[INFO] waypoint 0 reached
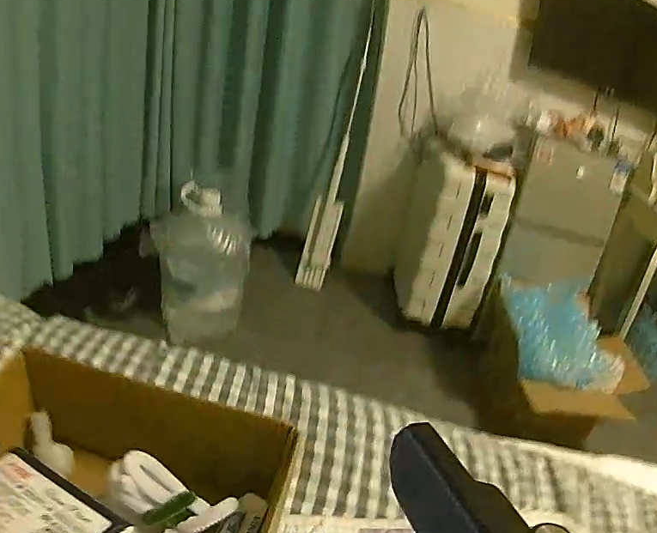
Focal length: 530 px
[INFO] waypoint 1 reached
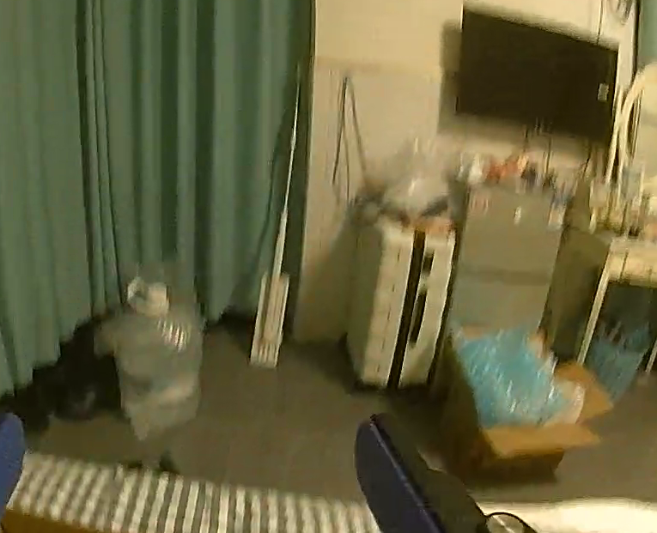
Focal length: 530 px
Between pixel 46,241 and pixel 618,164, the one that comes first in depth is pixel 46,241.
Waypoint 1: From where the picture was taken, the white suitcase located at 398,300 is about 1.82 m away.
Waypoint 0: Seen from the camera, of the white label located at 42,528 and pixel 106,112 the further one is pixel 106,112.
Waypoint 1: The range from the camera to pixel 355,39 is 1.91 m.
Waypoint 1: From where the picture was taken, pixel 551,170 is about 2.05 m away.
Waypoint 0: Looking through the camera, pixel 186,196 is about 1.56 m away.
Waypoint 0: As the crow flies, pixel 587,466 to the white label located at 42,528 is 0.58 m.
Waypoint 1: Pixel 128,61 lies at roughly 1.90 m from the camera.
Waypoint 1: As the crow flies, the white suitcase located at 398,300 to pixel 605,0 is 1.57 m.
